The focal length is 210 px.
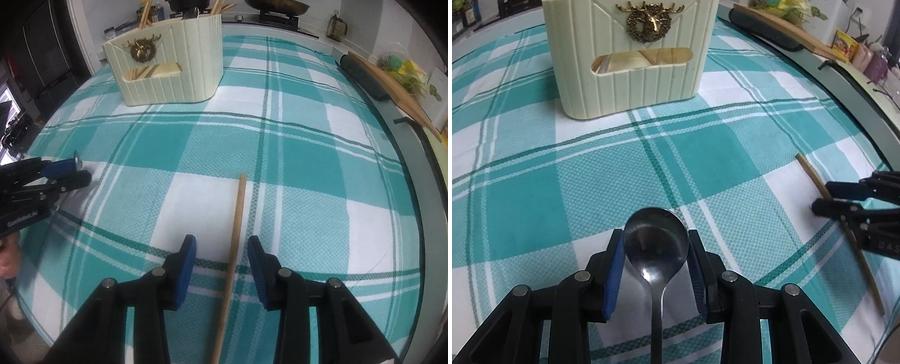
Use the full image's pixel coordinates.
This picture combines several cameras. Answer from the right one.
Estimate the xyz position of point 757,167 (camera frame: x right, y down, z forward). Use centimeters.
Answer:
(7.9, -1.3, 19.3)

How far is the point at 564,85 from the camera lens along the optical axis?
0.522 ft

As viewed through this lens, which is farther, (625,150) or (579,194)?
(625,150)

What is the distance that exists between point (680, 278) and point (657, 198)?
6.1cm

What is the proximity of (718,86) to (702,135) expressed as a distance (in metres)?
0.107

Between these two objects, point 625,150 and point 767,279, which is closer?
point 767,279

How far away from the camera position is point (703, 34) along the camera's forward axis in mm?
168

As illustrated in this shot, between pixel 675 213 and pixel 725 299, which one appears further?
pixel 675 213

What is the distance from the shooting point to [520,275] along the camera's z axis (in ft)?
0.349

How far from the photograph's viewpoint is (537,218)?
0.132 meters

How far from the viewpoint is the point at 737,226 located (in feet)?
0.512

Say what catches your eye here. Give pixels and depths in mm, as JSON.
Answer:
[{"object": "steel spoon", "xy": [656, 246], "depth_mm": 102}, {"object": "chopstick", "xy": [811, 171], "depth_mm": 206}, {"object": "cream utensil holder", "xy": [629, 57], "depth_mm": 164}]

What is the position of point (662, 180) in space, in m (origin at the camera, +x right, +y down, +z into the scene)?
(-0.011, -0.001, 0.167)

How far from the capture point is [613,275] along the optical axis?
0.082m

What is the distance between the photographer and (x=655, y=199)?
6.19 inches

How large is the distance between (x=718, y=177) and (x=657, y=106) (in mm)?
103

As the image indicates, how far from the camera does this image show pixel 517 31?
0.343 metres

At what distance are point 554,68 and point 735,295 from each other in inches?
8.18
